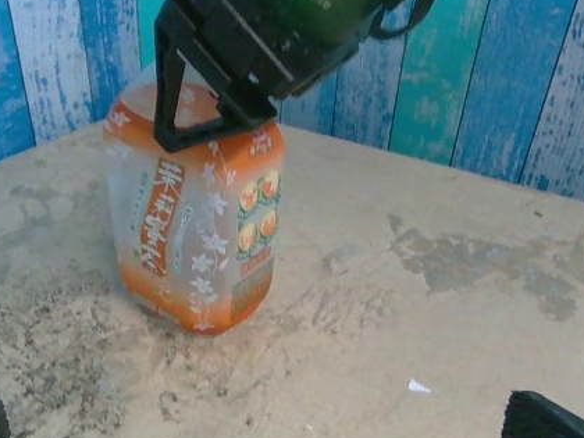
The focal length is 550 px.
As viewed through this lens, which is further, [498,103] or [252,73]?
[498,103]

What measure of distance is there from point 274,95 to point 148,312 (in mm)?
200

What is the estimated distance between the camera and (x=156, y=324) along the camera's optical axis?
0.362 metres

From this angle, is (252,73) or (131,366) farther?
(131,366)

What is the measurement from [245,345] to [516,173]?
44.8 centimetres

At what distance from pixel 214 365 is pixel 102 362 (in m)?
0.070

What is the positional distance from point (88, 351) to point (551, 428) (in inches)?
12.10

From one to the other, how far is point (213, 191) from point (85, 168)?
0.319 metres

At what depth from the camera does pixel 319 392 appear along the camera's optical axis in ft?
1.061

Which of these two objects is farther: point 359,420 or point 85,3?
point 85,3

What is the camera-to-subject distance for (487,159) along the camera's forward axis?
670mm

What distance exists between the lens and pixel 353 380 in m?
0.335

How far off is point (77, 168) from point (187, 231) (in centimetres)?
30.1

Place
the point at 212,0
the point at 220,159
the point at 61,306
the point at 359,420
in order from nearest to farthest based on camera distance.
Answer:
the point at 212,0, the point at 220,159, the point at 359,420, the point at 61,306

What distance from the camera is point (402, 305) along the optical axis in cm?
40.5

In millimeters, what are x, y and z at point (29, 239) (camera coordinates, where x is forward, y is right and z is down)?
(434, -218, 17)

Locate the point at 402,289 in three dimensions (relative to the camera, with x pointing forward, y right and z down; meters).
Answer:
(0.420, 0.084, 0.054)

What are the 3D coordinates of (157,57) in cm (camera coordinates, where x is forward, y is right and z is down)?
(24.7, -6.2, -7.4)

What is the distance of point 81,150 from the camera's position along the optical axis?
0.591m

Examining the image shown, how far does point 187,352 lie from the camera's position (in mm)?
341

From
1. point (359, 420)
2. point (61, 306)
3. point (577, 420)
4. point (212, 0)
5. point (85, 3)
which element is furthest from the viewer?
point (85, 3)

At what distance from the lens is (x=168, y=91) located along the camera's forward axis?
0.861ft

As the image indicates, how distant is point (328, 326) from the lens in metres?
0.377
